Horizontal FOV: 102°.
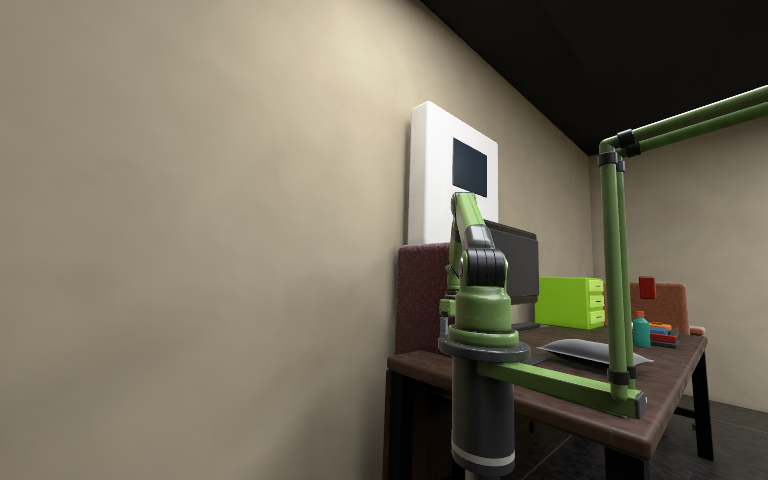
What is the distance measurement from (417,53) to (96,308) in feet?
6.088

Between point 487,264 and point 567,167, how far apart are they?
3.474 meters

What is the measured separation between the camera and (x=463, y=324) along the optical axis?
582 mm

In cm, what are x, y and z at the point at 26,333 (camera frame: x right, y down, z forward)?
(-85.2, 22.3, 74.2)

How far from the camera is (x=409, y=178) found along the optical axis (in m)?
1.599

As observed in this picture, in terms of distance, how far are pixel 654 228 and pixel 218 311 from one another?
4281mm

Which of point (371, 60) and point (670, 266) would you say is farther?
point (670, 266)

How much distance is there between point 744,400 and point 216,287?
4.432 metres

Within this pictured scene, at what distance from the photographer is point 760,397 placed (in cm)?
276.6

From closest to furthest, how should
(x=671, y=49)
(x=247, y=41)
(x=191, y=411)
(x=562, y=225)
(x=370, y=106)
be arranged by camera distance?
1. (x=191, y=411)
2. (x=247, y=41)
3. (x=370, y=106)
4. (x=671, y=49)
5. (x=562, y=225)

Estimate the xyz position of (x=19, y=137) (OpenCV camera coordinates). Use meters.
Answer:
(-0.883, -0.248, 0.754)

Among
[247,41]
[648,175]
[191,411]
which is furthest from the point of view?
[648,175]

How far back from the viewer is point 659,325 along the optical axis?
1.896 m

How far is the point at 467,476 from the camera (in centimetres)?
57.0

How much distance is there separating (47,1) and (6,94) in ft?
0.899

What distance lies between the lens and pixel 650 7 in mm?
1772

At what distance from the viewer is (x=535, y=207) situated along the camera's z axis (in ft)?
9.104

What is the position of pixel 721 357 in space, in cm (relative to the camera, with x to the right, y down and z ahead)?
(321.3, 111.8, 296.2)

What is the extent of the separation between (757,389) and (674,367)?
282.8cm

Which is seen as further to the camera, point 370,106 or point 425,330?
point 370,106

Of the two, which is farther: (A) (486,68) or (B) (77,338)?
(A) (486,68)

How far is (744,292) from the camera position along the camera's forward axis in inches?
114.17

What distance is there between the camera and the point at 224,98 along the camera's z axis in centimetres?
107.5
